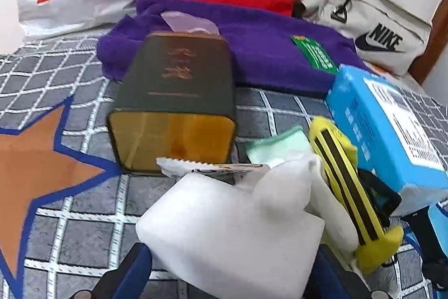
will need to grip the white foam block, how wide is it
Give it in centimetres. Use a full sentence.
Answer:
The white foam block measures 5.2 cm across.
